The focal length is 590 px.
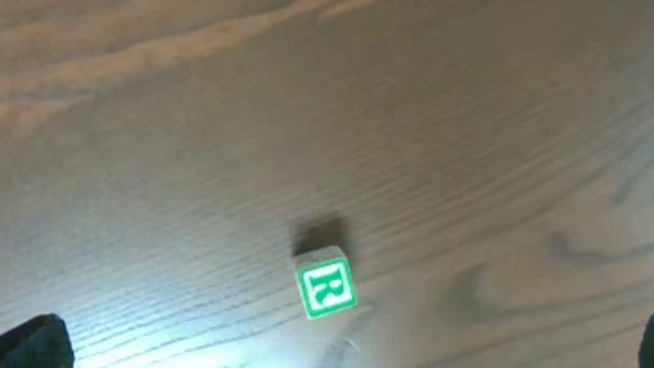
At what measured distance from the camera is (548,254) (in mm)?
386

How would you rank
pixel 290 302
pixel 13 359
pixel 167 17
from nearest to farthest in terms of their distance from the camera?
pixel 13 359 < pixel 167 17 < pixel 290 302

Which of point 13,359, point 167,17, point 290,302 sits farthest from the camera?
point 290,302

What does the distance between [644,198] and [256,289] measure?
0.267 m

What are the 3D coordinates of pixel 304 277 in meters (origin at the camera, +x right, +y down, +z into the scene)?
(-0.012, 0.052, 0.334)

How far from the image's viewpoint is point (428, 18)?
0.356m

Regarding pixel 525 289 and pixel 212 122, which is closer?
pixel 212 122

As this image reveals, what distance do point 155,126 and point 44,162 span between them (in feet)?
0.213

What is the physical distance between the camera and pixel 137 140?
1.122 feet

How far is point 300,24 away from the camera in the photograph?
13.64 inches

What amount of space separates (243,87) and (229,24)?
1.49 inches

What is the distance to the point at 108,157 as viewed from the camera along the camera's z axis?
13.42 inches

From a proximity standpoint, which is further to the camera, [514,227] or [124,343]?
[514,227]

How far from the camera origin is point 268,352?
1.207 feet

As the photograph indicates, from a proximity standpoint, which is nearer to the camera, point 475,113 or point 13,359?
point 13,359

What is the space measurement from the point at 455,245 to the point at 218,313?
0.505 ft

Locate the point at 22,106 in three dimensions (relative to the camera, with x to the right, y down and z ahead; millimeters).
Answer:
(-171, -44, 331)

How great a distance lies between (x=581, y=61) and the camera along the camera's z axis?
37.3 cm

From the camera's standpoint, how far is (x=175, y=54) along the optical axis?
33.9cm

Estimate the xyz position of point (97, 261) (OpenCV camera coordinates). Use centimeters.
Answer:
(-13.3, 4.4, 34.7)

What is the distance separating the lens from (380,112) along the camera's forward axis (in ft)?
1.178

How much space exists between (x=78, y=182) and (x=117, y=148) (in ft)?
0.097

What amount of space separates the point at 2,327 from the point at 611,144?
394 mm
